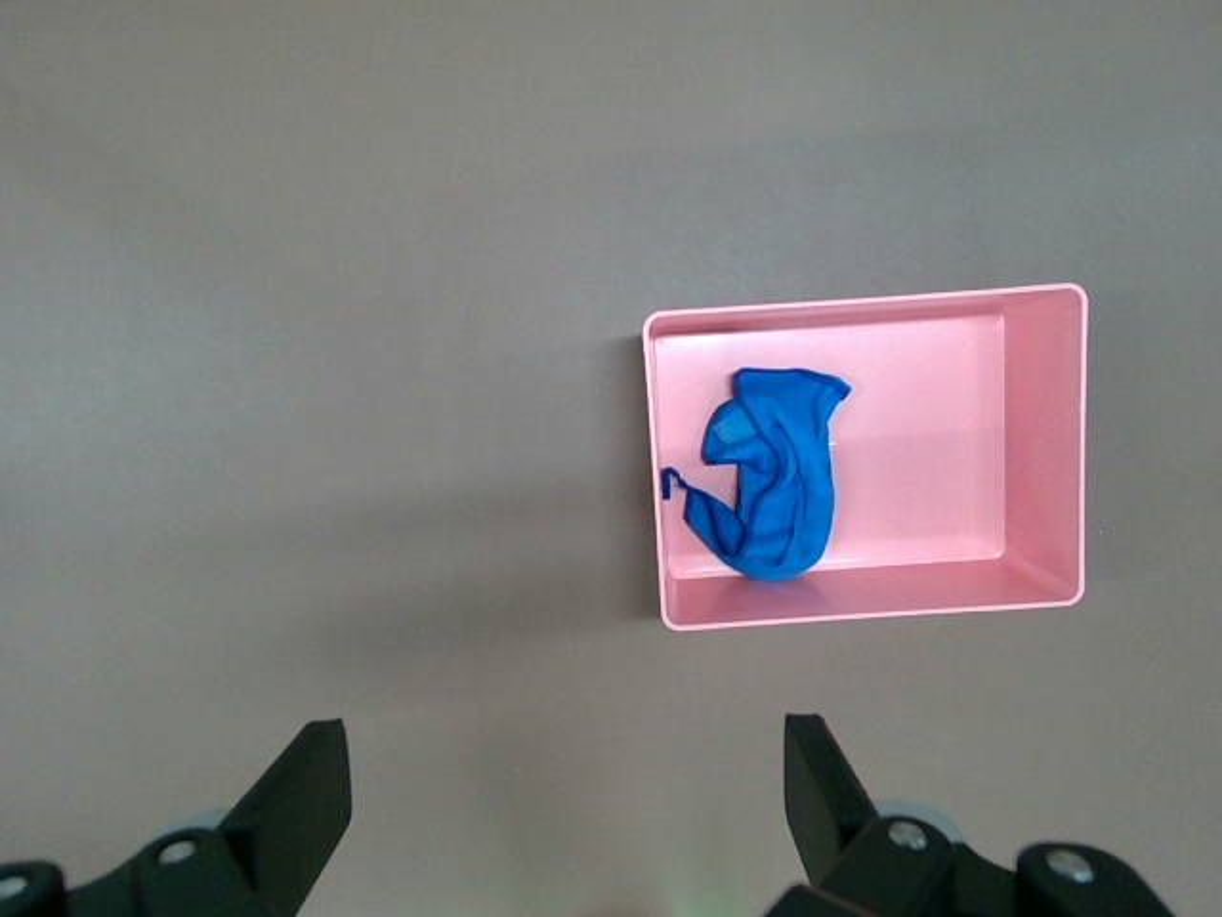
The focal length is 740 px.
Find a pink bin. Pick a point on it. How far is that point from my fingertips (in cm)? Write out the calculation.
Where the fingertips would meet: pixel (566, 730), depth ≈ 16.4 cm
Pink bin: pixel (1043, 438), depth ≈ 58.3 cm
Ahead = object depth − fingertip depth = 58.3 − 16.4 = 41.9 cm
Right of the fingertips ≈ 35.1 cm
Down from the fingertips ≈ -7.8 cm
Total distance = √(ahead² + right² + down²) = √(41.9² + 35.1² + (-7.8)²) = 55.2 cm
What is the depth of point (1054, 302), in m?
0.56
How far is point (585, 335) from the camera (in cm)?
63.4
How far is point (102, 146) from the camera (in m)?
0.62
